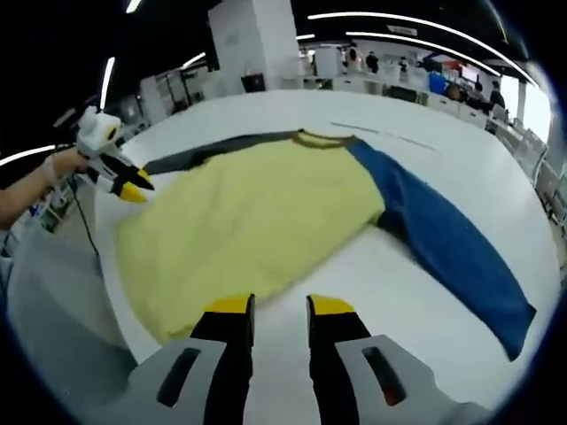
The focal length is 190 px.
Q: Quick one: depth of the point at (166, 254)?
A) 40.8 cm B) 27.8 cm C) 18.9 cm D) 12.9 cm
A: C
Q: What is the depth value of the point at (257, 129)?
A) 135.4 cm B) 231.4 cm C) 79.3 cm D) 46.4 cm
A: D
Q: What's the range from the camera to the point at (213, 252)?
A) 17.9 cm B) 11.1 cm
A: A
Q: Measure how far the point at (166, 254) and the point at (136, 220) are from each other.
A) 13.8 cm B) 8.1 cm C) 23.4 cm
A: A
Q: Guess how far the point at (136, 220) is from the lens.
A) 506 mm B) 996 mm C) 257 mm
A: C
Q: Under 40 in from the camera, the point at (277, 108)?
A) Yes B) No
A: A
